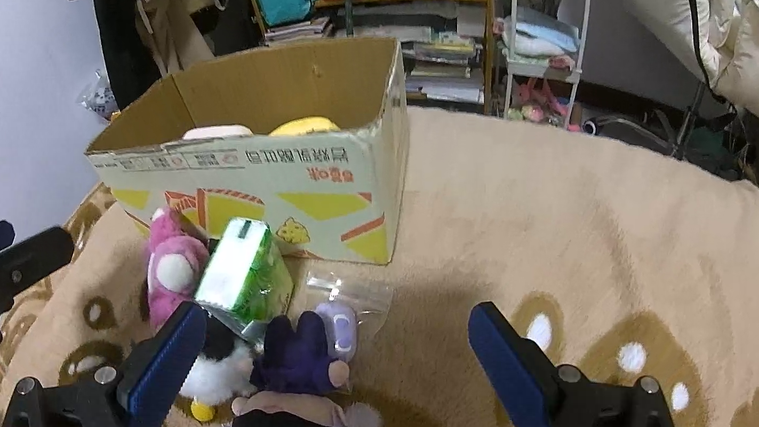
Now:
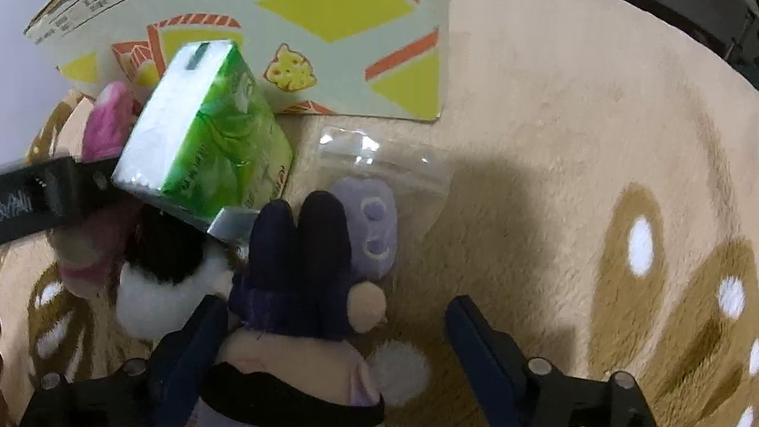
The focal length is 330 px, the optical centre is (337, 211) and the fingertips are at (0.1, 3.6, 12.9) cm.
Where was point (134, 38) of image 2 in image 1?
[185, 192]
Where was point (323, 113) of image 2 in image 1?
[313, 258]
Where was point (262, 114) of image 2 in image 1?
[279, 262]
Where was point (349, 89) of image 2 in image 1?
[331, 245]
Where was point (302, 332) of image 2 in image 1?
[301, 391]
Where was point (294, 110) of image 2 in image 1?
[294, 255]
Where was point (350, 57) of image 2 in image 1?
[331, 229]
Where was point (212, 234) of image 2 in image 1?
[242, 334]
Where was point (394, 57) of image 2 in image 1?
[358, 229]
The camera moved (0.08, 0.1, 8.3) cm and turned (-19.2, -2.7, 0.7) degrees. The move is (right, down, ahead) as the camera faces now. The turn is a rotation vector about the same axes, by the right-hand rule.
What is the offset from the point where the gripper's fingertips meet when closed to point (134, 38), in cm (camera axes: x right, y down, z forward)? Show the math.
Match in image 1: (185, 192)
Lens distortion: too large to triangulate
Depth ≈ 12.1 cm
Right of the camera ≈ -9.8 cm
Down from the camera ≈ -8.4 cm
From the fingertips = (right, down, depth) − fingertips = (-9.8, -8.4, 12.1) − (0.1, 3.6, 12.9) = (-9.9, -12.0, -0.8) cm
If I closed now, would that point be between the fingertips? no
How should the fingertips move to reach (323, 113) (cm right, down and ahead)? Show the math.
Match in image 1: (313, 258)
Lens distortion: too large to triangulate
Depth ≈ 15.6 cm
Right of the camera ≈ -0.7 cm
Down from the camera ≈ -4.8 cm
From the fingertips = (right, down, depth) − fingertips = (-0.7, -4.8, 15.6) − (0.1, 3.6, 12.9) = (-0.8, -8.4, 2.7) cm
If I closed now, would that point be between the fingertips? no
